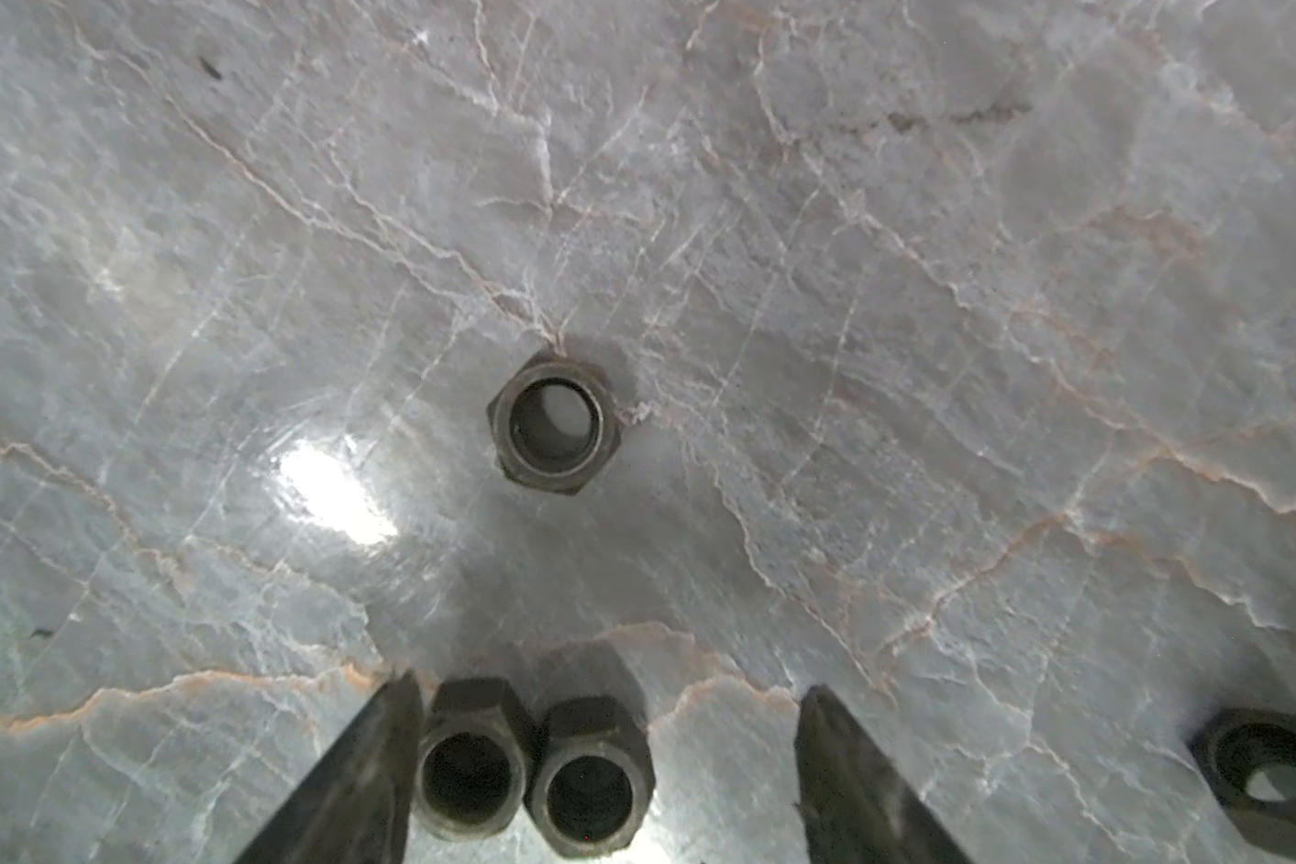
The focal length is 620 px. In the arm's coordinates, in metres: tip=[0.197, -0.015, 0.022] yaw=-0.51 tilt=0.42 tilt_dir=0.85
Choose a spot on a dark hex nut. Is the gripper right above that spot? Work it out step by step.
Dark hex nut: at (480, 737)
Going straight down, the gripper lands at: (590, 643)
Gap right in the picture: about -0.020 m
Gap up in the picture: about -0.011 m
Picture right, in the arm's axes = (cos(yaw), sin(yaw)) = (cos(-0.51), sin(-0.51)) = (0.873, -0.488)
Picture up, in the arm's axes = (-sin(yaw), cos(yaw)) = (0.488, 0.873)
Move = gap right * picture right + gap up * picture up = -0.020 * (0.873, -0.488) + (-0.011) * (0.488, 0.873) = (-0.023, 0.000) m
New position = tip + move = (0.197, -0.015) + (-0.023, 0.000) = (0.174, -0.015) m
Length of the move = sqrt((-0.023)^2 + 0.000^2) = 0.023 m
Lined up (within 0.02 m)? 0.023 >= 0.02, so no
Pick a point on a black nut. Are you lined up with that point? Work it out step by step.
Black nut: at (596, 768)
Going straight down, the gripper lands at: (590, 643)
Gap right in the picture: about 0.001 m
Gap up in the picture: about -0.018 m
Picture right, in the arm's axes = (cos(yaw), sin(yaw)) = (cos(-0.51), sin(-0.51)) = (0.873, -0.488)
Picture up, in the arm's axes = (-sin(yaw), cos(yaw)) = (0.488, 0.873)
Move = gap right * picture right + gap up * picture up = 0.001 * (0.873, -0.488) + (-0.018) * (0.488, 0.873) = (-0.008, -0.016) m
New position = tip + move = (0.197, -0.015) + (-0.008, -0.016) = (0.189, -0.031) m
Length of the move = sqrt((-0.008)^2 + (-0.016)^2) = 0.018 m
Lined up (within 0.02 m)? 0.018 < 0.02, so yes
